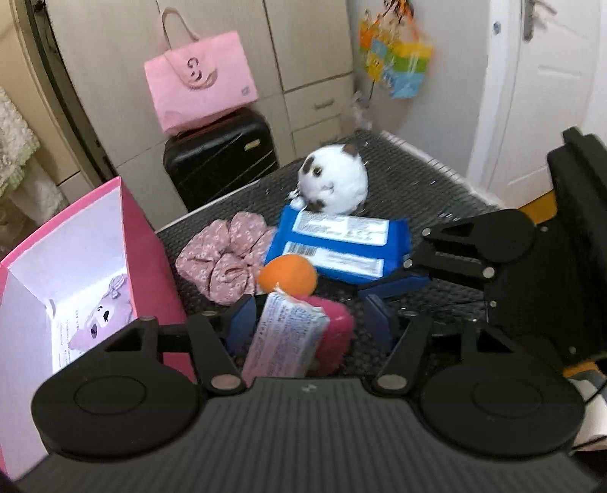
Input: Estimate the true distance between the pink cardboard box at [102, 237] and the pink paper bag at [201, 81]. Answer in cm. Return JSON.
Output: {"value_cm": 66.4}
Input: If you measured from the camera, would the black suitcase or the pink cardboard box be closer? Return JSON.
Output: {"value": "pink cardboard box"}
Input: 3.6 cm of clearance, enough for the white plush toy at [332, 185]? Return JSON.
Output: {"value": false}
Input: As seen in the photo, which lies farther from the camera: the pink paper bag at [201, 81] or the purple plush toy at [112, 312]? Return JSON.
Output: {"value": "pink paper bag"}
